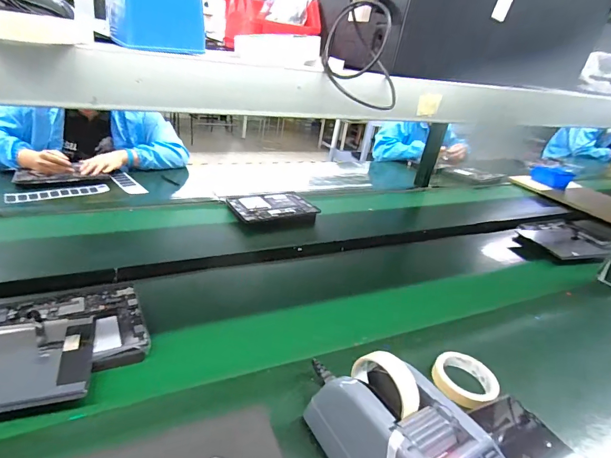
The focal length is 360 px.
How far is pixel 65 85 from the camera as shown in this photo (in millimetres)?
275

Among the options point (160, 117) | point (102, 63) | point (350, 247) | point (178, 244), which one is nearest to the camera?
point (102, 63)

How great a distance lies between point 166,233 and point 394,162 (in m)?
1.284

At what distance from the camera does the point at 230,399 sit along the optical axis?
0.576 m

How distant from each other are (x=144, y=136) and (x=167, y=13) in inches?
44.52

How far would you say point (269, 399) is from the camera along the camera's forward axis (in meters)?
0.583

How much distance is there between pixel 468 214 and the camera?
1776 millimetres

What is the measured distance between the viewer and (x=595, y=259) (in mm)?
1092

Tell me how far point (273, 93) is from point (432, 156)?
1217 mm

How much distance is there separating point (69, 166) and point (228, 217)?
21.60 inches

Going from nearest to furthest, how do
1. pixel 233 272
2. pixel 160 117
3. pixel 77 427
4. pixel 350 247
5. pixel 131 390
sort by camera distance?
pixel 77 427 → pixel 131 390 → pixel 233 272 → pixel 350 247 → pixel 160 117

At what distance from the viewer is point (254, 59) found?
40.8 cm

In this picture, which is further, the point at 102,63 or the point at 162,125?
the point at 162,125

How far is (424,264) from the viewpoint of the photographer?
1.472m

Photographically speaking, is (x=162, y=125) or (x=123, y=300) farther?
(x=162, y=125)

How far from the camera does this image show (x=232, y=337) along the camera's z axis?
2.069 feet

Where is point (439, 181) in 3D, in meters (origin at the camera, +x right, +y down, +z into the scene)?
(0.647, -0.233, 1.863)

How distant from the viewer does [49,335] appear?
1.690 ft

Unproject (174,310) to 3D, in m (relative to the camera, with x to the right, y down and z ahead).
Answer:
(-0.274, 0.170, 0.726)

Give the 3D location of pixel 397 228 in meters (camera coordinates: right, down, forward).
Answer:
(0.414, -0.003, 1.717)

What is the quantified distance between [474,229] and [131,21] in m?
1.344

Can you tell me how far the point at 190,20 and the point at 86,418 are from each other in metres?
0.525
